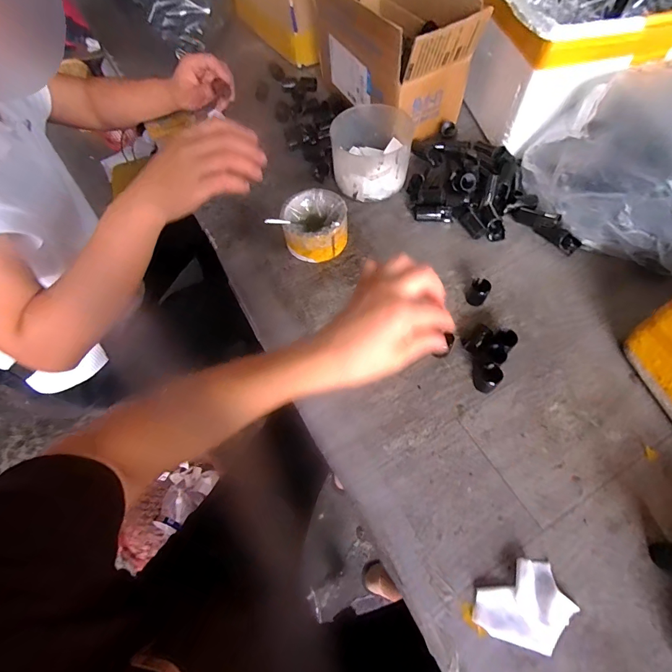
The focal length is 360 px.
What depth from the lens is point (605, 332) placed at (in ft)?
1.335

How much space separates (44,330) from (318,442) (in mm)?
340

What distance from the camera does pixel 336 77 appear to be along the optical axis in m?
0.611

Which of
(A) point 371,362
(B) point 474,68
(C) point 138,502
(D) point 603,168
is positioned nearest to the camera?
(A) point 371,362

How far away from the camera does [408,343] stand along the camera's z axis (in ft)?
0.986

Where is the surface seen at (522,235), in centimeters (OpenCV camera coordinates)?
(25.3, -13.6, 48.3)

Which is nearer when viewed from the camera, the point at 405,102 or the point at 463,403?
the point at 463,403

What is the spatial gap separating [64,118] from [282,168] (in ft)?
1.594

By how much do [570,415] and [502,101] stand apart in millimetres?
453

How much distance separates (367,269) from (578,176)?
0.310 m

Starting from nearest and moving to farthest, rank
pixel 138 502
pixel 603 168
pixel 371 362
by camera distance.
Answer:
pixel 371 362 → pixel 603 168 → pixel 138 502

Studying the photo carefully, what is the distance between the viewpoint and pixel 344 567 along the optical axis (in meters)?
0.976

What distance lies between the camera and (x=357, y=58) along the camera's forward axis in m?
0.536

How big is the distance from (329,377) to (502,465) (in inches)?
7.88

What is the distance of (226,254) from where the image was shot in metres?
0.500

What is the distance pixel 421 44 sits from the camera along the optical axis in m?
0.439

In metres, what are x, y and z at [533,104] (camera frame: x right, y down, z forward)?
(0.264, -0.310, 0.478)

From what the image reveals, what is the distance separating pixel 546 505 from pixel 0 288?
630mm

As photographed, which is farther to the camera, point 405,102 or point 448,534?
point 405,102

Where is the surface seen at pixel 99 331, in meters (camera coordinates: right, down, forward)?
(-0.301, -0.006, 0.454)

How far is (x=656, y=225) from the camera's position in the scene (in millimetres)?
389

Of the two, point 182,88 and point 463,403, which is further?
point 182,88

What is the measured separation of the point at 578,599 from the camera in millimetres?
299
